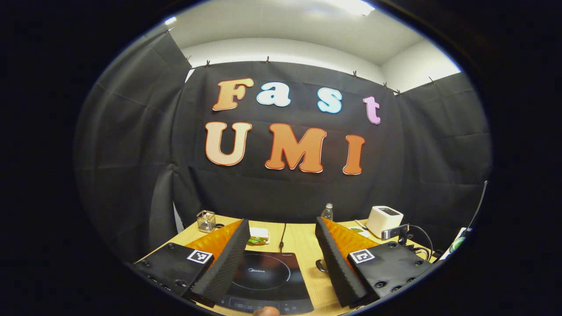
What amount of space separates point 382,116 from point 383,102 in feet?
0.542

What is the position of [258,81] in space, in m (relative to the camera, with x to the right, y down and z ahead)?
(-0.161, -0.656, 0.889)

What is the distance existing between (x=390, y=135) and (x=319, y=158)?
688 mm

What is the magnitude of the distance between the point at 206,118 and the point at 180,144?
0.288 metres

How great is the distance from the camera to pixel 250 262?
371 millimetres

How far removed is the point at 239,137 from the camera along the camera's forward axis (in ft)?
2.886

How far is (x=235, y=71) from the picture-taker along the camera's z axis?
0.884 meters

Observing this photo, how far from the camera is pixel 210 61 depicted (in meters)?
0.943

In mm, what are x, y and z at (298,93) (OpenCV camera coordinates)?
(128, -521, 884)

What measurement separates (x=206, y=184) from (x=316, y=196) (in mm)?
766

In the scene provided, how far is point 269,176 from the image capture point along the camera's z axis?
88.4cm

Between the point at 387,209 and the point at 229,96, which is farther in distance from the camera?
the point at 229,96

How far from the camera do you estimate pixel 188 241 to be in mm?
407

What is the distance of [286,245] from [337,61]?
1667mm

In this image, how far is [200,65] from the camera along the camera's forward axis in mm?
878

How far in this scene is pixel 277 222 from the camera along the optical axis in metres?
0.885

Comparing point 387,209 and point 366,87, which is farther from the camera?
point 366,87

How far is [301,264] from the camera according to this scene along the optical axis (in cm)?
39.0

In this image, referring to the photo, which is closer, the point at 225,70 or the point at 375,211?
the point at 375,211

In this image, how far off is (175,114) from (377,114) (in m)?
1.560

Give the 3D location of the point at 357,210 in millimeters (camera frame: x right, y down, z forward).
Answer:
(595, 447, 901)
